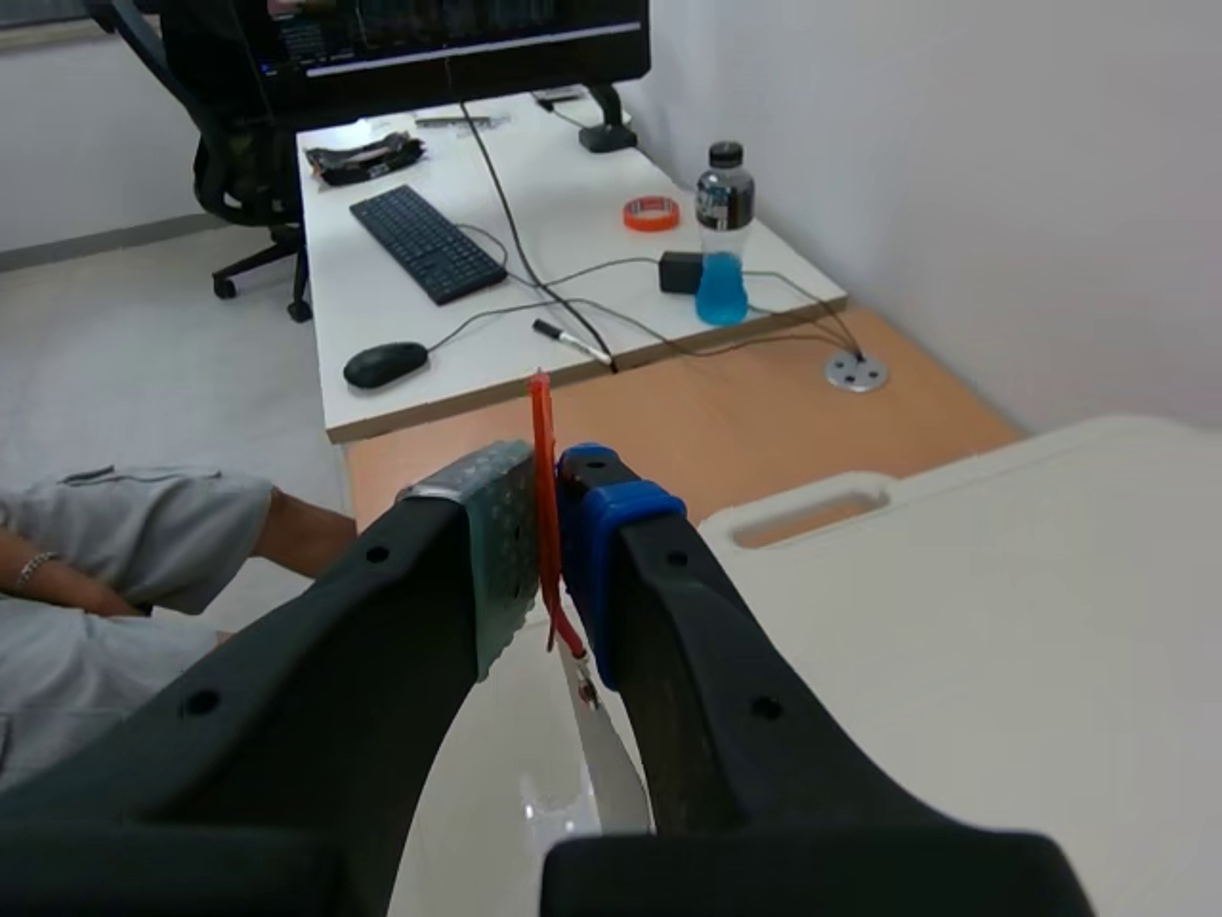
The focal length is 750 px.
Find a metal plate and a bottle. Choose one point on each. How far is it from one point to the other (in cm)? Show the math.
Metal plate: at (850, 373), depth ≈ 88.5 cm
Bottle: at (728, 186), depth ≈ 83.9 cm
Offset across the image ≈ 25.5 cm
Depth offset = 88.5 − 83.9 = 4.6 cm
Total distance = √(offset across the image² + depth offset²) = √(25.5² + 4.6²) = 25.9 cm
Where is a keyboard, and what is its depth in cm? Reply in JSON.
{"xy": [422, 239], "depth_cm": 115.0}
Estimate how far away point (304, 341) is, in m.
2.248
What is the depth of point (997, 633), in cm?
38.6
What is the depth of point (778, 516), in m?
0.456
